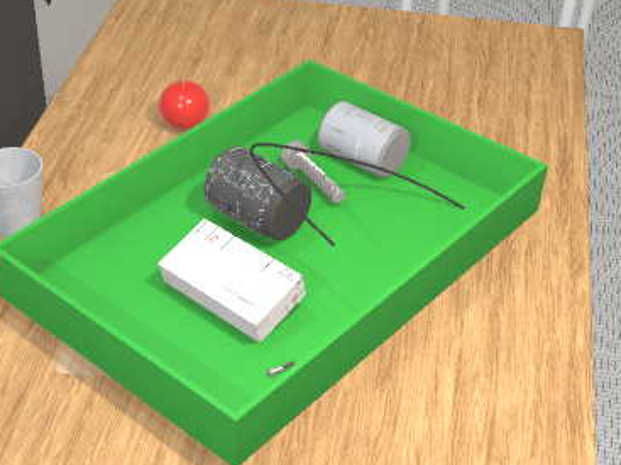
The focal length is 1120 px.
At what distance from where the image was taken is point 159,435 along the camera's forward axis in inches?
46.99

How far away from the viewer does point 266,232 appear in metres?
1.42

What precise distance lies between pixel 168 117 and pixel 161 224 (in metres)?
0.21

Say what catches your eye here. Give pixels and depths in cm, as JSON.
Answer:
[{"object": "bolt", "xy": [312, 169], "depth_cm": 153.6}, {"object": "jar", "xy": [256, 193], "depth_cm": 140.8}, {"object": "can", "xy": [364, 137], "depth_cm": 153.9}, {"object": "box", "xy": [232, 279], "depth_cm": 132.4}]

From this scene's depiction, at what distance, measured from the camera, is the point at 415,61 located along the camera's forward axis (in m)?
1.83

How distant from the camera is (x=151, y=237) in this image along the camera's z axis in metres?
1.45

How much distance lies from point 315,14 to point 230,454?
1.00 meters

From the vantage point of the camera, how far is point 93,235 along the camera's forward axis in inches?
56.74

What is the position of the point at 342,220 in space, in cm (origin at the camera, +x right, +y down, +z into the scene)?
(4.2, -1.6, 149.5)

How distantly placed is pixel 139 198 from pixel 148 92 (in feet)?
0.99

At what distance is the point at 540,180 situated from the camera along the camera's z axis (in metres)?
1.49

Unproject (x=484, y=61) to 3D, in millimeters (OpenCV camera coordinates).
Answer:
(278, -275, 1839)

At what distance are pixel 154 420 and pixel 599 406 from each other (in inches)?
44.83

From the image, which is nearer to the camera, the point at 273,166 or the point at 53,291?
the point at 53,291

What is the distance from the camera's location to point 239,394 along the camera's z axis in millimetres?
1242

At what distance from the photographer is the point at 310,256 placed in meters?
1.44

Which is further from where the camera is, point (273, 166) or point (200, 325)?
point (273, 166)
